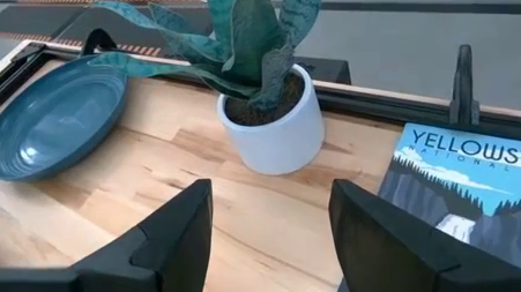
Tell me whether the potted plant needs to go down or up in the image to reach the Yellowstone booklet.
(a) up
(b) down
b
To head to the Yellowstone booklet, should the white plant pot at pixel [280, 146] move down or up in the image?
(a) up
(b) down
b
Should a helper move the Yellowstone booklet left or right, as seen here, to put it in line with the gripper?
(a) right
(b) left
b
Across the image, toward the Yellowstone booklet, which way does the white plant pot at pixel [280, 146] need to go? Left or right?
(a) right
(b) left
a
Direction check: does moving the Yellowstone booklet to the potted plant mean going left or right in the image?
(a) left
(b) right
a
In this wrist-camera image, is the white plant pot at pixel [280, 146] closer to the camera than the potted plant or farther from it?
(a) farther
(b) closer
a
